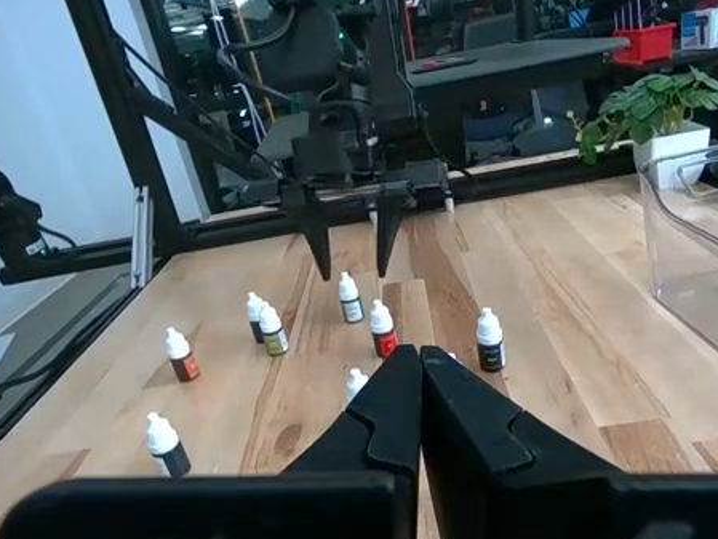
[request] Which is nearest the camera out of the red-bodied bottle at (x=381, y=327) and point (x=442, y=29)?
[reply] red-bodied bottle at (x=381, y=327)
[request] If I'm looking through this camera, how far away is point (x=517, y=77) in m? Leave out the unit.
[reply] 1.063
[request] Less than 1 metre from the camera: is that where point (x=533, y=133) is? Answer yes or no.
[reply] No
